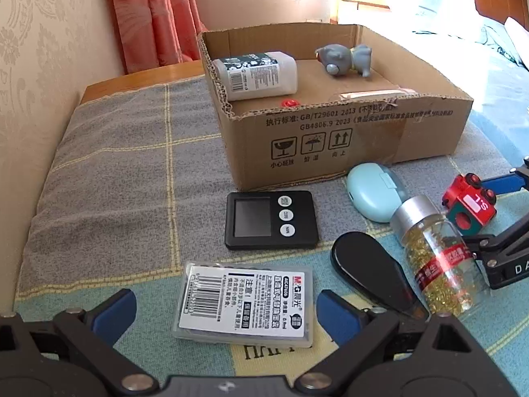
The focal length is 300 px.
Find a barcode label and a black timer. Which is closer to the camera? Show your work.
Barcode label: pixel (204, 299), depth ≈ 19.1 cm
Black timer: pixel (260, 220), depth ≈ 22.8 cm
Comparison: 19.1 < 22.8
Closer to the camera: barcode label
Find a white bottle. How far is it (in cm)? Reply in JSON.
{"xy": [253, 75], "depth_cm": 28.6}
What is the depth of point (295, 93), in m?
0.318
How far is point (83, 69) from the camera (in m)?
0.467
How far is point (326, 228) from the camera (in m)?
0.228
